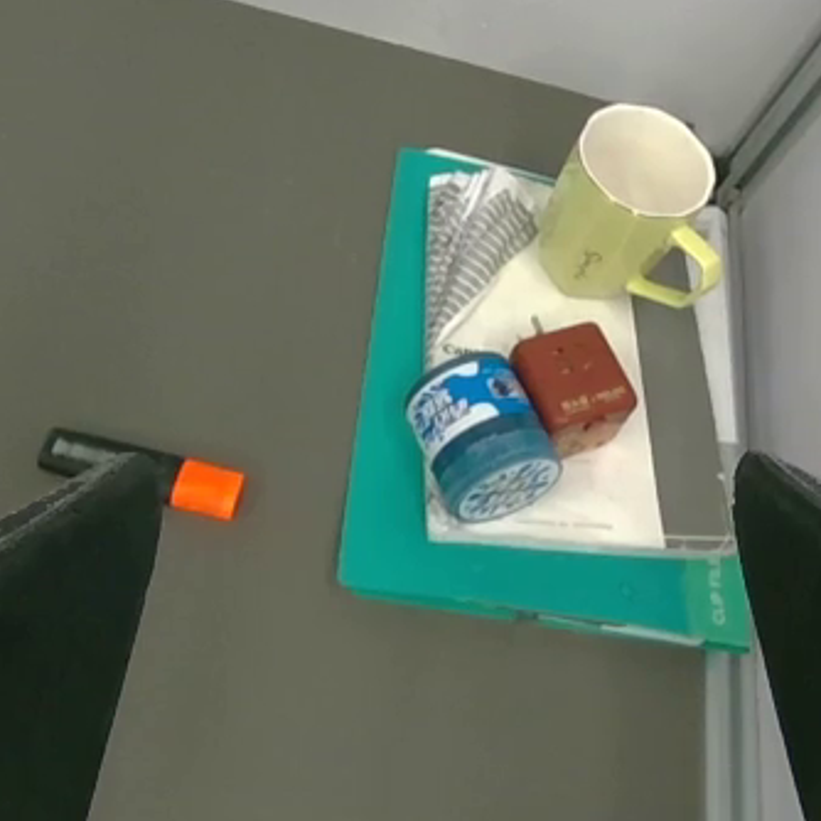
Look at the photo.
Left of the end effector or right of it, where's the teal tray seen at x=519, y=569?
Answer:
right
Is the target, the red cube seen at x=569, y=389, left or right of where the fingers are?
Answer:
right
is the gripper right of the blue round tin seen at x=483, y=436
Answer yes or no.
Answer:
no
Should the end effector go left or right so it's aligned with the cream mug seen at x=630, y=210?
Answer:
right
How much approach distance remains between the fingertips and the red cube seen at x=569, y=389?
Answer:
24.2cm
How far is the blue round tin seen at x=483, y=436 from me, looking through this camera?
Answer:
49.7cm
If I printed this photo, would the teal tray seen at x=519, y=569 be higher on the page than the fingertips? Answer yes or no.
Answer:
no
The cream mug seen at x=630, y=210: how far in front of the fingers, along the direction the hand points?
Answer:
31.9cm
